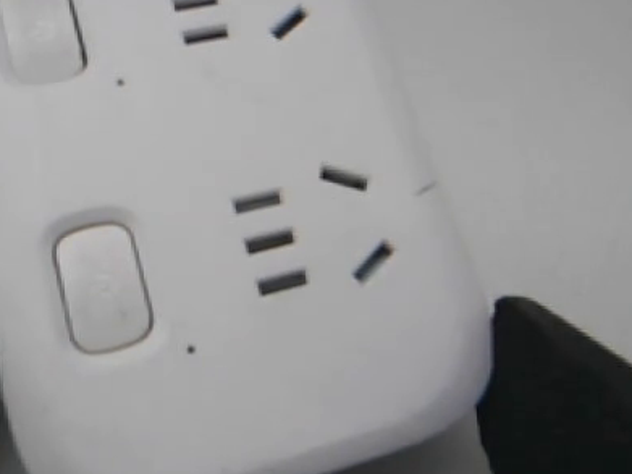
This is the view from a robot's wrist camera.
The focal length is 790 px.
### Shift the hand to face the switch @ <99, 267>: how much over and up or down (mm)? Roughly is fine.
It needs 19 mm left and 26 mm up.

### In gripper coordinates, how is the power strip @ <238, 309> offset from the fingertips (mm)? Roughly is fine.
2 mm left, 21 mm up and 14 mm back.

